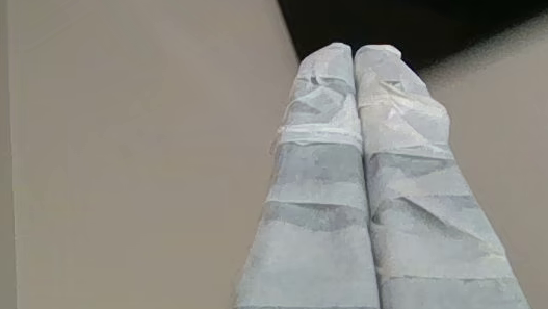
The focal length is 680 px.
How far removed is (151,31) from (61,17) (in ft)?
0.24

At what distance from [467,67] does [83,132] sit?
207mm

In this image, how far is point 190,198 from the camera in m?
0.33

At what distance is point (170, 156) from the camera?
34.6 cm

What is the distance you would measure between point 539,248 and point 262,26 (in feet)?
0.58

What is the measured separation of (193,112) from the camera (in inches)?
13.82

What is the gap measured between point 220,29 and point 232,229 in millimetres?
114

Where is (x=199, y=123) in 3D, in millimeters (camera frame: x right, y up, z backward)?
(-38, 16, -347)

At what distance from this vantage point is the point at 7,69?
42.0 centimetres

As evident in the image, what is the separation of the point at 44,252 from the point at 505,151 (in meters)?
0.23

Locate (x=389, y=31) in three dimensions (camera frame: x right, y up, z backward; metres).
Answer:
(0.055, 0.059, -0.321)

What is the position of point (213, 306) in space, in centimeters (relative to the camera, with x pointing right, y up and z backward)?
(-2.6, -6.6, -30.4)

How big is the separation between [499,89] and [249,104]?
0.12m

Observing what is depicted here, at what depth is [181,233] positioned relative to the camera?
1.070ft

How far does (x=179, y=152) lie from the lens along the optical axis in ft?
1.13

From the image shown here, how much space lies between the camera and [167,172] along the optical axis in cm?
34.3

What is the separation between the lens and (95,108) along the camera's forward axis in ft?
1.25

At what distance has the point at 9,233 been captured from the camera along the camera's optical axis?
14.36 inches
